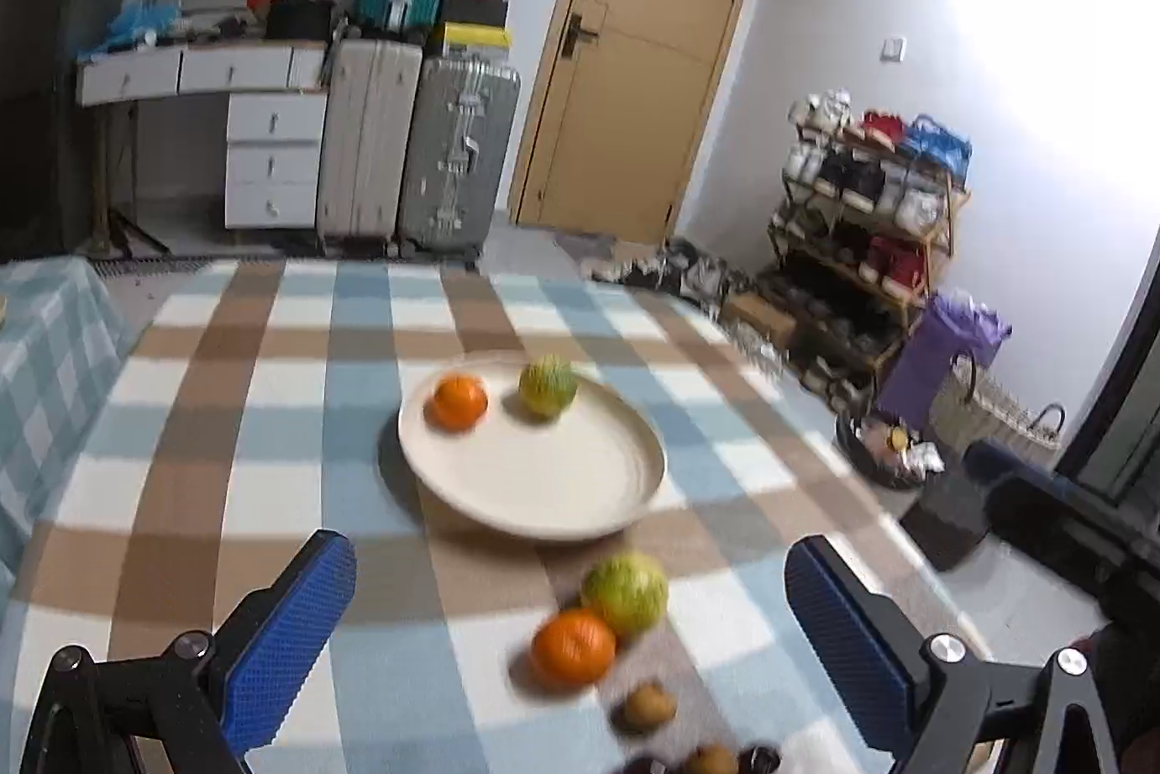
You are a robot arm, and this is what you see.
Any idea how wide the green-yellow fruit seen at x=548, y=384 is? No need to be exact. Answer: 5 cm.
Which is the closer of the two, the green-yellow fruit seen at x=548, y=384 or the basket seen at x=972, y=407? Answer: The green-yellow fruit.
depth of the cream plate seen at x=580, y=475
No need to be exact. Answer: 39 cm.
